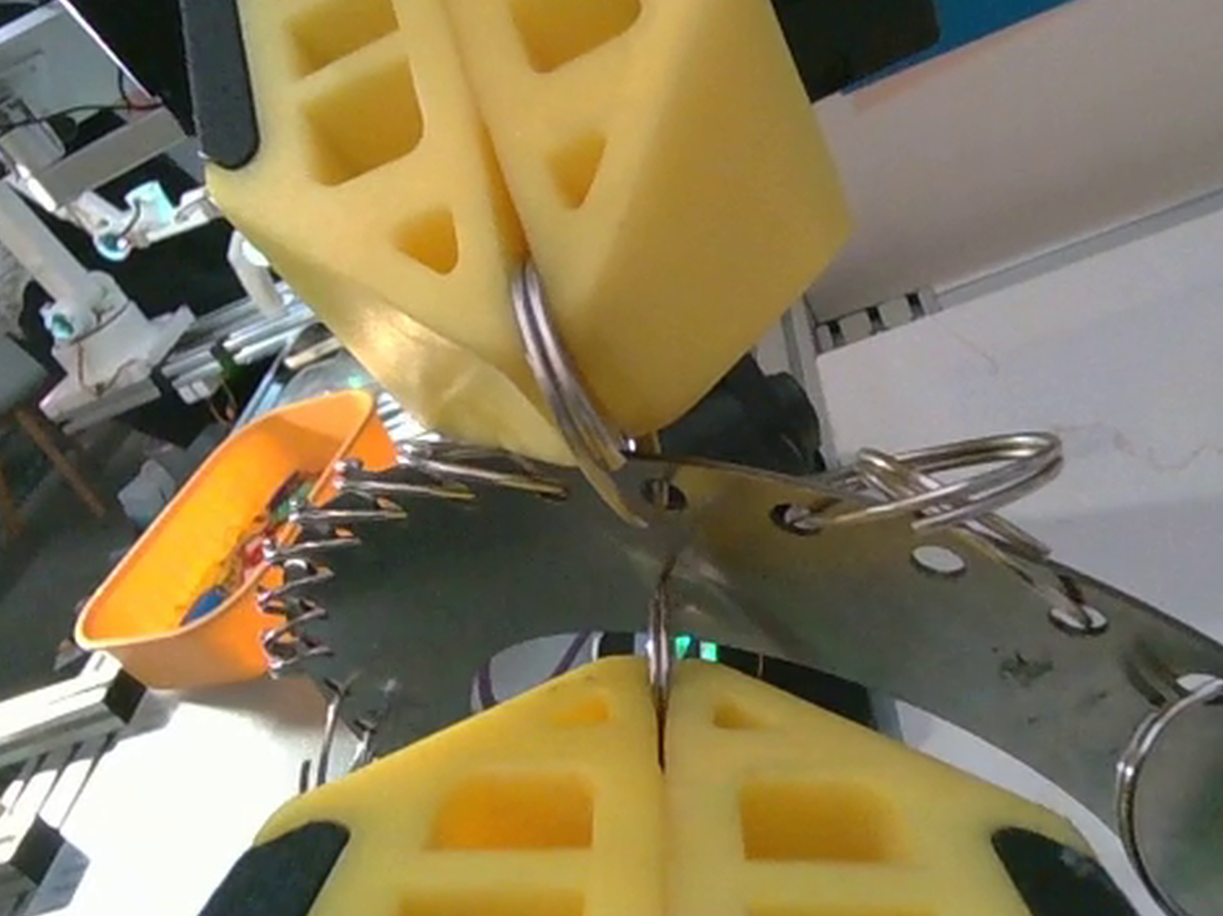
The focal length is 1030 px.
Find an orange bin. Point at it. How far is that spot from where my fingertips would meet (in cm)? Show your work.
Where the fingertips would meet: at (667, 711), depth: about 9.4 cm
Orange bin: at (134, 612), depth: about 70.8 cm
Forward = object depth - fingertip depth = 70.8 - 9.4 = 61.4 cm
Right of the fingertips: about -36.3 cm
Down from the fingertips: about 15.2 cm
Total distance = sqrt(forward^2 + right^2 + down^2) = sqrt(61.4^2 + (-36.3)^2 + 15.2^2) = 72.9 cm
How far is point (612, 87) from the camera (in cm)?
7.6
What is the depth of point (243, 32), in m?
0.093
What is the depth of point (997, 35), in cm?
68.0
